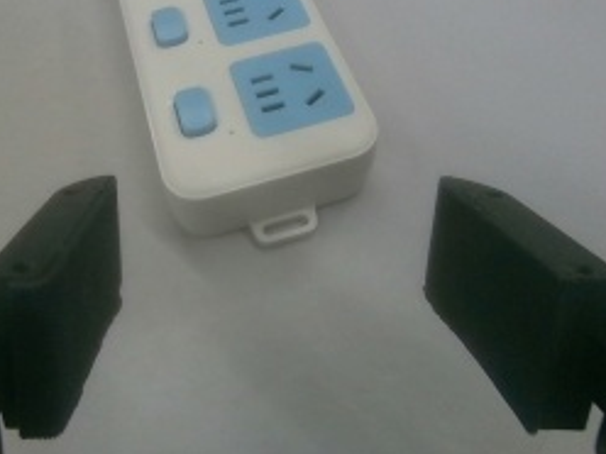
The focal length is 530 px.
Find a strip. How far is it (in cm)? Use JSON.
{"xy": [250, 54], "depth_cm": 18.7}
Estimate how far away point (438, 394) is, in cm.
15.3
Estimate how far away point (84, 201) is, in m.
0.089
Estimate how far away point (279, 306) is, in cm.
17.1
